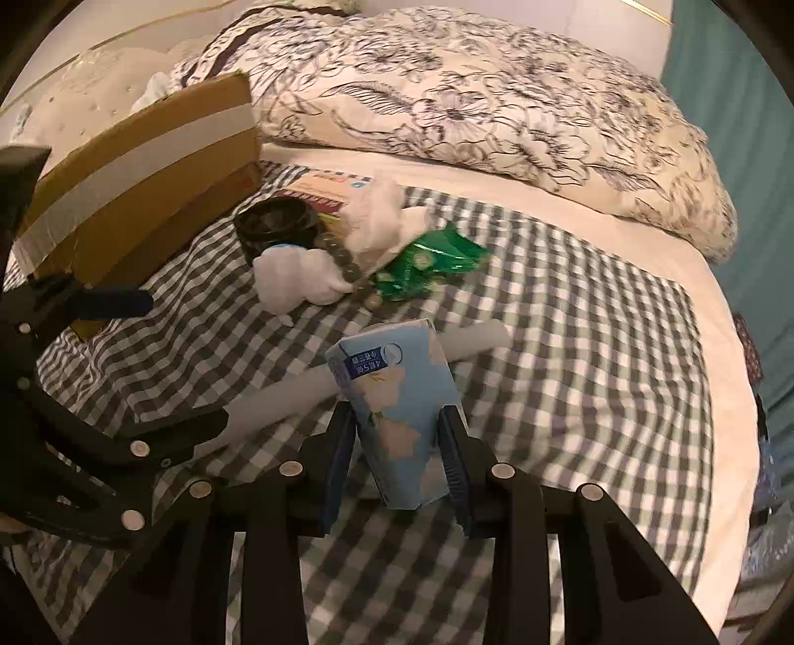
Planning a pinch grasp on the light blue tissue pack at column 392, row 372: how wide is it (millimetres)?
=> 43
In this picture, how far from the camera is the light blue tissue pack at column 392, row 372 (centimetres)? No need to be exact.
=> 11
